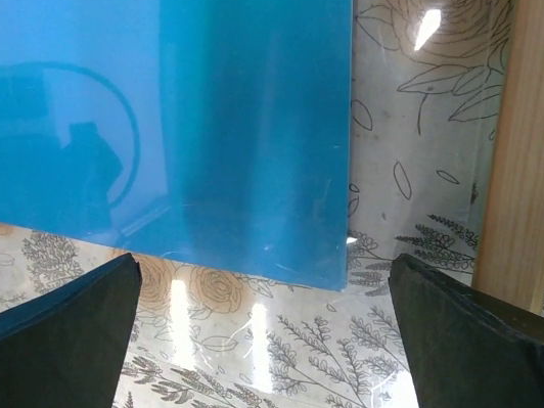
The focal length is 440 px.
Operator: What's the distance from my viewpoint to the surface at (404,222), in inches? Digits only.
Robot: 5.8
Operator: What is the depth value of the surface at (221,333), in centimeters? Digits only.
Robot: 20.2
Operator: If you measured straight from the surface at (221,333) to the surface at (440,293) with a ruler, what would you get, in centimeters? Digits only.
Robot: 12.1
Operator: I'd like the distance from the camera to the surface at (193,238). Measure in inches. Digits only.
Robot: 7.2
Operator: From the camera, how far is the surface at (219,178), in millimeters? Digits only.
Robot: 167
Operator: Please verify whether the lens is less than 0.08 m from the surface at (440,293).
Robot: no
